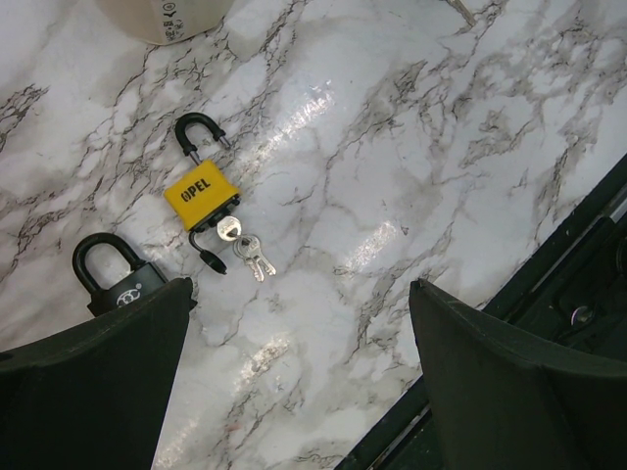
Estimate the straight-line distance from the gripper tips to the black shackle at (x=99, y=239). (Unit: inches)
7.8 inches
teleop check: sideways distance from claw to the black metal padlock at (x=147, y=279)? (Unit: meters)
Left: 0.114 meters
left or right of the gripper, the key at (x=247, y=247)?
Left
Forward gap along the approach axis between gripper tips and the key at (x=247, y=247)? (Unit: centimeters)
11.2 centimeters
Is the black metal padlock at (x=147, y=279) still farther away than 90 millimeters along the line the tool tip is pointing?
No
